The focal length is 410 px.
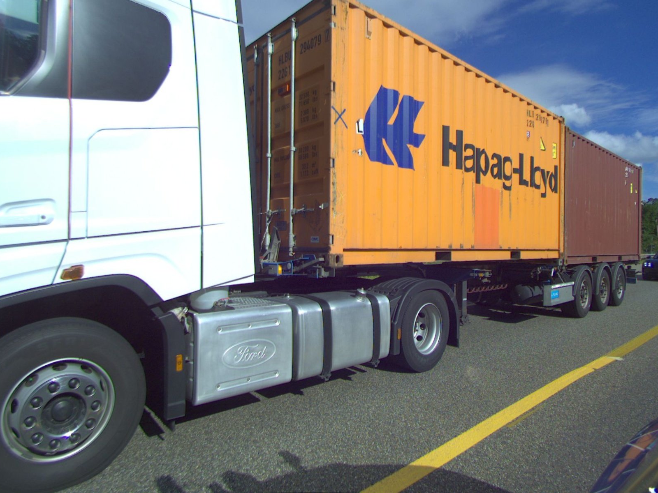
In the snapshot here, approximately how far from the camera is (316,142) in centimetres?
415

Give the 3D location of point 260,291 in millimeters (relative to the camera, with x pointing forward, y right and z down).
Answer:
(4223, -719, 445)

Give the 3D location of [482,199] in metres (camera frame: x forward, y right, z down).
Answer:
(5.78, 2.14, -0.63)

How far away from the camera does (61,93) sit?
2295 millimetres

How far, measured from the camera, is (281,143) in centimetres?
462

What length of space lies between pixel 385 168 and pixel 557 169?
4.69 metres

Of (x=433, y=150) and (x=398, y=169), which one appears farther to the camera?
(x=433, y=150)

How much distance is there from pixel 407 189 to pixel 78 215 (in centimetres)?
332

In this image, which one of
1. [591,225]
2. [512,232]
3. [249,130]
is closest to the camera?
[249,130]

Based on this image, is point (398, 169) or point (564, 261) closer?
point (398, 169)

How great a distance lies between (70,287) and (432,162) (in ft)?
13.0

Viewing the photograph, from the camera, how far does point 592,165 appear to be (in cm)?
886

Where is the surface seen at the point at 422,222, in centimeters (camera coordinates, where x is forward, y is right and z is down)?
(487, 111, -27)

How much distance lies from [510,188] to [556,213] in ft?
6.21

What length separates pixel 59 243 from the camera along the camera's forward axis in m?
2.37

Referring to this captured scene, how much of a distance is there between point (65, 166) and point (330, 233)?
2315 mm

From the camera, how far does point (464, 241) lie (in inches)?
214

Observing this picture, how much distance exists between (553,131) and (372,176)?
4.94 meters

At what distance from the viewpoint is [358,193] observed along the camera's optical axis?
4.14 meters

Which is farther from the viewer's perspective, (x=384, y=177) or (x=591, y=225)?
(x=591, y=225)

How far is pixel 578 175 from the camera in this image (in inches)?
329

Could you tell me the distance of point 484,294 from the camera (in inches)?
345

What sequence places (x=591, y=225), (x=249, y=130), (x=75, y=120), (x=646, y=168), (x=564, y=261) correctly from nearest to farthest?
(x=75, y=120)
(x=249, y=130)
(x=564, y=261)
(x=591, y=225)
(x=646, y=168)
